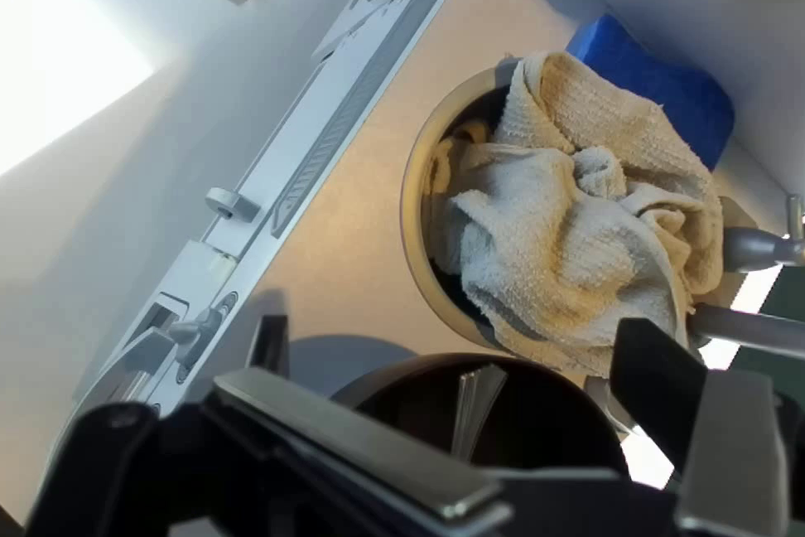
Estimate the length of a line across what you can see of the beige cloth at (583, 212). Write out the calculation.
Real size ≈ 15.1 cm
Endpoints: (507, 346), (648, 100)
Size in the image = √((648 - 507)² + (346 - 100)²) = 284 px
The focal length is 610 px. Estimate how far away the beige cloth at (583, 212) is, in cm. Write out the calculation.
Distance from the camera = focal length · real size / size in the image = 610 · 15.1 / 284 = 32.4 cm
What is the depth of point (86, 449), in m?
0.090
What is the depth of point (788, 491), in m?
0.083
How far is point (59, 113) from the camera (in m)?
0.667
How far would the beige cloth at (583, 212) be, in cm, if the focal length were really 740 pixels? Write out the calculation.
Distance from the camera = focal length · real size / size in the image = 740 · 15.1 / 284 = 39.3 cm
